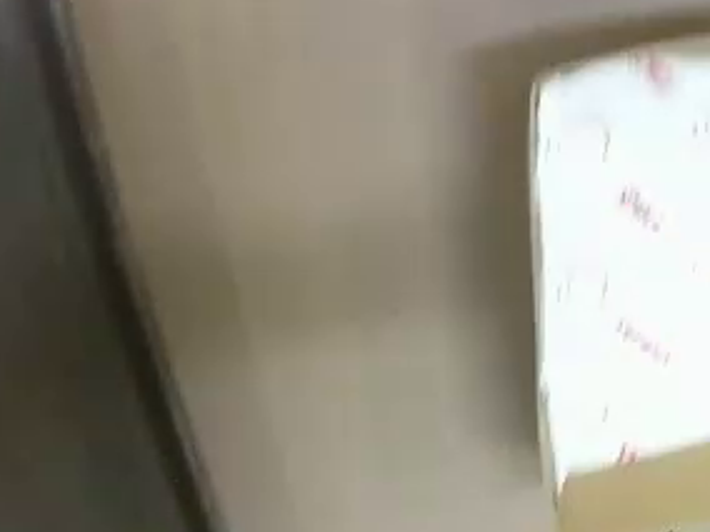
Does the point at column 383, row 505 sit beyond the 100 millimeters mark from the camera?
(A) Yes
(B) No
(A) Yes
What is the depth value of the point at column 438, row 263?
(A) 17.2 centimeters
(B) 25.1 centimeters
(B) 25.1 centimeters
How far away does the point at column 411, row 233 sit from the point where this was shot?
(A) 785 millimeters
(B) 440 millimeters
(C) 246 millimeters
(C) 246 millimeters
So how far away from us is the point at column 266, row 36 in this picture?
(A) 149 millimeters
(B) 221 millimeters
(B) 221 millimeters
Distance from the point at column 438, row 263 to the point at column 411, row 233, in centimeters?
1.2 centimeters.
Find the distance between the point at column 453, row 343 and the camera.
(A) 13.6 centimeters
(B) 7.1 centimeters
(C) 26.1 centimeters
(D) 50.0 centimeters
(C) 26.1 centimeters
